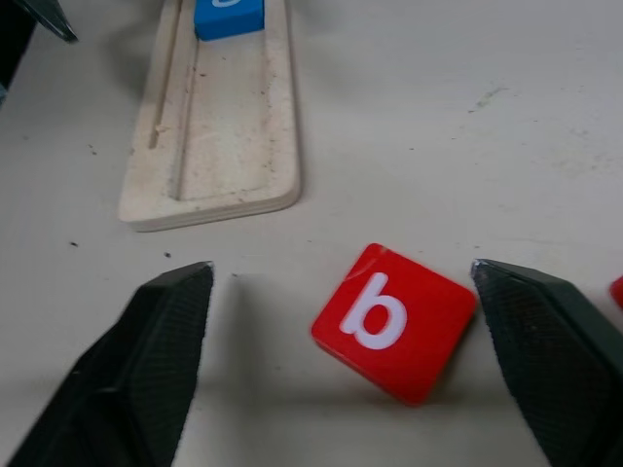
In camera coordinates, point (304, 409) has a depth of 9.3 cm.
Judging by eye, point (102, 57) is 18.1 cm from the camera.
The Euclidean distance from point (304, 409) to point (263, 45) measures 14.1 cm.
The segment joining point (182, 254) and point (144, 286) has a length of 4.5 cm.
